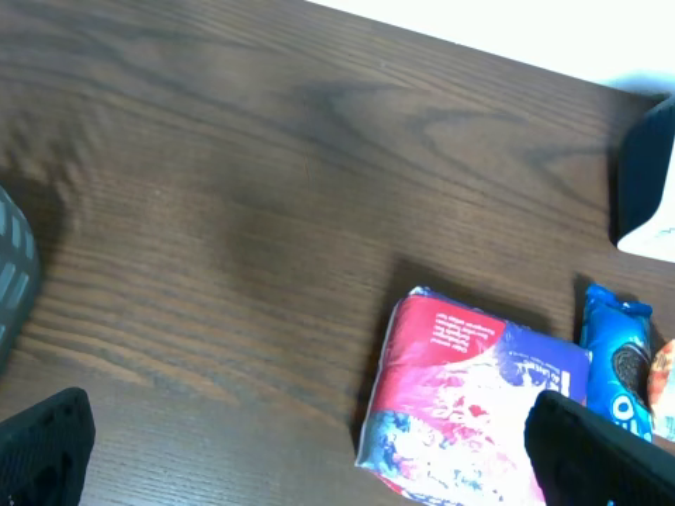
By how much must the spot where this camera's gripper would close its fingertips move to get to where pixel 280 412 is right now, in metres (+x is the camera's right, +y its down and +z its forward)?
(-0.032, 0.076, 0.217)

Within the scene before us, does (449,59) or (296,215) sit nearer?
(296,215)

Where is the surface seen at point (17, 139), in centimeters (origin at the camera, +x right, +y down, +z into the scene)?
(-24.3, -8.6, 32.8)

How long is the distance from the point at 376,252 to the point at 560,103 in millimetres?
240

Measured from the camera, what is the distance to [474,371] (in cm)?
28.2

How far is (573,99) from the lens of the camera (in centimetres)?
44.5

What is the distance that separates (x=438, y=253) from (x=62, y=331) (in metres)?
0.282

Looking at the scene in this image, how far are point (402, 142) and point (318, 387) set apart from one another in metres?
0.214

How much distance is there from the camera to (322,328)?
0.335m

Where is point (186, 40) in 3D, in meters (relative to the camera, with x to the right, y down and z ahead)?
(-0.130, -0.183, 0.382)

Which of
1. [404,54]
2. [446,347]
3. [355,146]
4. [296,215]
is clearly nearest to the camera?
[446,347]

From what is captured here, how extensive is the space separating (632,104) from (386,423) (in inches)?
15.69

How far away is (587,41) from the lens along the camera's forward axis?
406mm

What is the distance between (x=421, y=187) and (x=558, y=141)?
0.146m

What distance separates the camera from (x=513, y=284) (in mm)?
376

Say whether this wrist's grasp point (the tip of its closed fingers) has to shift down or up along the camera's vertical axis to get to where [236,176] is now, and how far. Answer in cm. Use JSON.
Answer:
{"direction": "up", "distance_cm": 9.4}

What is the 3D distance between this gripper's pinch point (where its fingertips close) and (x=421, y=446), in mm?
195

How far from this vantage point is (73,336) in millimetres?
298

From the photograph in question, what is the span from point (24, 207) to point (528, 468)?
0.374m

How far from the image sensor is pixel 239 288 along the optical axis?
331 mm

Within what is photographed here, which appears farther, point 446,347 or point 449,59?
point 449,59

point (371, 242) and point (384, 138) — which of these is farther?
point (384, 138)

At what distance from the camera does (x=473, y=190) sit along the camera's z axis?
0.394 meters

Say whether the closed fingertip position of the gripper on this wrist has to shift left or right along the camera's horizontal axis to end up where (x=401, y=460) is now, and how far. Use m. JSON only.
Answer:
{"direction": "right", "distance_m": 0.044}

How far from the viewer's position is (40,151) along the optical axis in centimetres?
33.0

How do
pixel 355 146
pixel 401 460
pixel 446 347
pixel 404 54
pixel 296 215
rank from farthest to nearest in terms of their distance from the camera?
1. pixel 404 54
2. pixel 355 146
3. pixel 296 215
4. pixel 446 347
5. pixel 401 460

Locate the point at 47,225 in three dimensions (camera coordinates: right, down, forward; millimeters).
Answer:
(-210, -20, 315)
